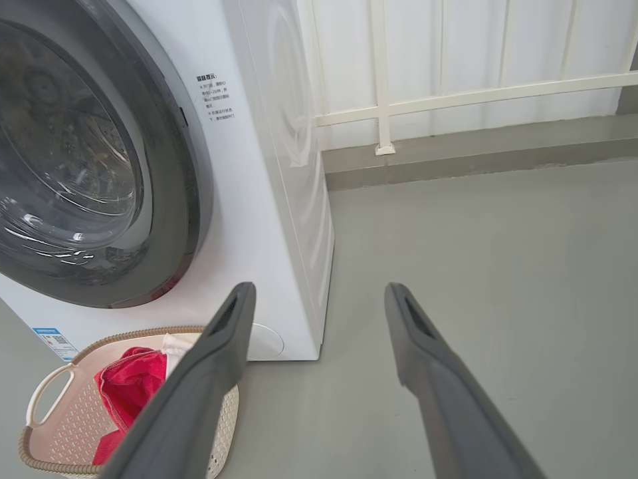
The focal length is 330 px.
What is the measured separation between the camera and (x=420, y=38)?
1180mm

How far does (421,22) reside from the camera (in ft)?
3.791

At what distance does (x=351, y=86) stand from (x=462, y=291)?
2.941 feet

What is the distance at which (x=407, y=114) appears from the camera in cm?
136.9

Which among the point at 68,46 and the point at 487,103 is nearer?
the point at 68,46

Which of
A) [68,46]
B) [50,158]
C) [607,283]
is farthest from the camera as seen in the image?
[607,283]

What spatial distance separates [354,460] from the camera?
0.468 meters

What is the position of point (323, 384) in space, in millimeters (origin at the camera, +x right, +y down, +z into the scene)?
(8, 269, 590)

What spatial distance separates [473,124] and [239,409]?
1338mm

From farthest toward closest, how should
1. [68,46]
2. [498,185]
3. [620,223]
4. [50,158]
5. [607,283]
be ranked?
1. [498,185]
2. [620,223]
3. [607,283]
4. [50,158]
5. [68,46]

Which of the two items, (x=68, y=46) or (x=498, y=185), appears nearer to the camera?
(x=68, y=46)

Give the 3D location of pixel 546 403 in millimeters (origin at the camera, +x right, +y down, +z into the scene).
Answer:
(354, 255, 494)

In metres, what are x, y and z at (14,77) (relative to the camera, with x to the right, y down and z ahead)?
(-0.390, -0.208, 0.407)

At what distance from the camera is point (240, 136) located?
391 mm

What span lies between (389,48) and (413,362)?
133.7 cm

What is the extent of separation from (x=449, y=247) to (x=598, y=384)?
0.447m

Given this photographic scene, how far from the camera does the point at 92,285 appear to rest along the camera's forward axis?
0.514 m

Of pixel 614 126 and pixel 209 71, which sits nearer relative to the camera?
pixel 209 71

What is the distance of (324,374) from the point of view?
60.8 cm

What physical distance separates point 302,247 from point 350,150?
3.119 feet

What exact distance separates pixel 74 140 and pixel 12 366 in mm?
723

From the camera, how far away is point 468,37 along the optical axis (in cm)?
115.7

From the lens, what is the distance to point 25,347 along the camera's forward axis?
32.63 inches
